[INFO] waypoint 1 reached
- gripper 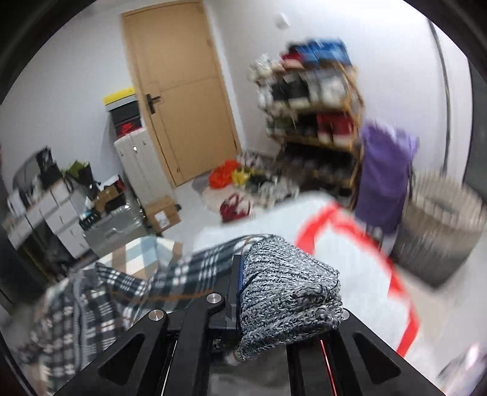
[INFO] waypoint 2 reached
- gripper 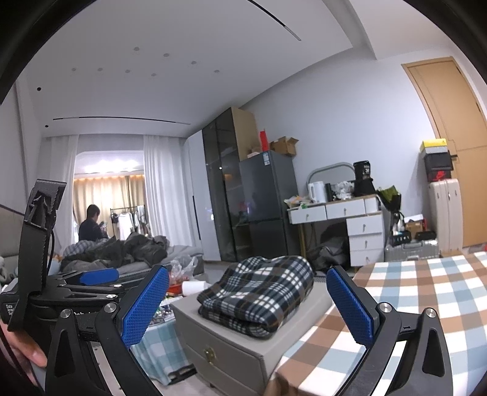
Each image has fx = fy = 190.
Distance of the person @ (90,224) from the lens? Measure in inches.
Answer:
67.0
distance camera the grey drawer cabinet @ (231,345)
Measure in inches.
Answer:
11.3
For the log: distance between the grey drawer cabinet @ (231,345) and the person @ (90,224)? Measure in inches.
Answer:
91.1
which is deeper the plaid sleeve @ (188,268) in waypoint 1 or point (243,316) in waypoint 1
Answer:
plaid sleeve @ (188,268) in waypoint 1
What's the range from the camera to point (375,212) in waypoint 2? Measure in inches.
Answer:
53.0
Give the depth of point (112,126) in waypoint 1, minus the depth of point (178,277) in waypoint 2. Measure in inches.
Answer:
17.3
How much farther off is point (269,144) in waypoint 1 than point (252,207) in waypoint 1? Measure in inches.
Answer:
18.3
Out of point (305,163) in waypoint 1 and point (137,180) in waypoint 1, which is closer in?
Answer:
point (305,163) in waypoint 1
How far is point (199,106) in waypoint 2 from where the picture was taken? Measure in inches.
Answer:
104.2
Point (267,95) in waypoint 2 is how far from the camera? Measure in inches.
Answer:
101.2
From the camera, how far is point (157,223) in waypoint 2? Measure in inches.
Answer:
112.3
